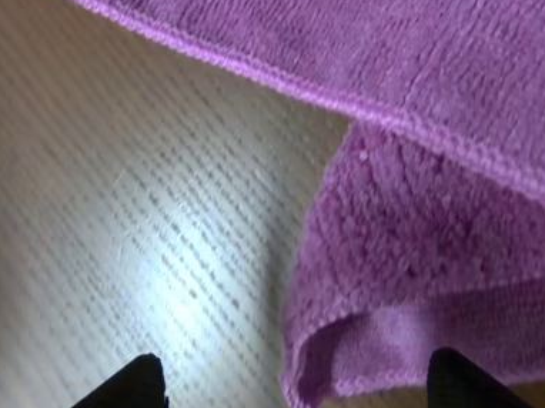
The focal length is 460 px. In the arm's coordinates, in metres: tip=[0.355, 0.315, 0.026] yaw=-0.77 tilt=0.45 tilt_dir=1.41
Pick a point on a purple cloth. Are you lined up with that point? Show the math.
Purple cloth: at (527, 226)
Going straight down, the gripper lands at: (304, 359)
Error right in the picture: about 0.047 m
Error up in the picture: about 0.033 m
Picture right, in the arm's axes = (cos(yaw), sin(yaw)) = (cos(-0.77), sin(-0.77)) = (0.718, -0.696)
Picture up, in the arm's axes = (-sin(yaw), cos(yaw)) = (0.696, 0.718)
Move = error right * picture right + error up * picture up = 0.047 * (0.718, -0.696) + 0.033 * (0.696, 0.718) = (0.057, -0.009) m
Target = tip + move = (0.355, 0.315) + (0.057, -0.009) = (0.412, 0.306) m
Distance to move = sqrt(0.057^2 + (-0.009)^2) = 0.058 m
Lined up (within 0.02 m)? 0.058 >= 0.02, so no
